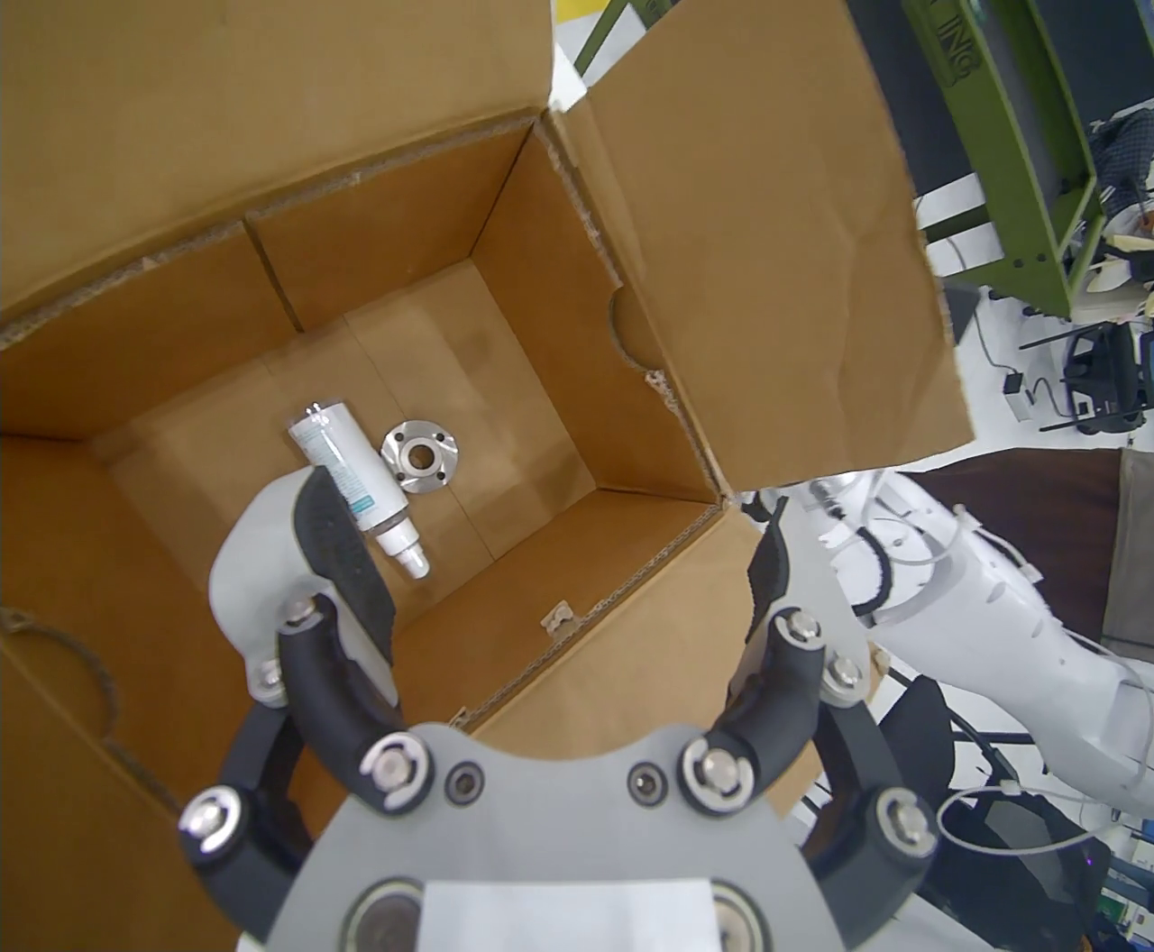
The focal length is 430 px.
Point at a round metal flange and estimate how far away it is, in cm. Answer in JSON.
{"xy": [418, 451], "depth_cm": 33.7}
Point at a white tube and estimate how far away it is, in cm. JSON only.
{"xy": [326, 434], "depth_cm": 28.6}
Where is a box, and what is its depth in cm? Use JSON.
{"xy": [667, 296], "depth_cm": 23.6}
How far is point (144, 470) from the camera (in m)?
0.273
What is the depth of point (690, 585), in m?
0.252
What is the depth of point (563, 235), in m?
0.265
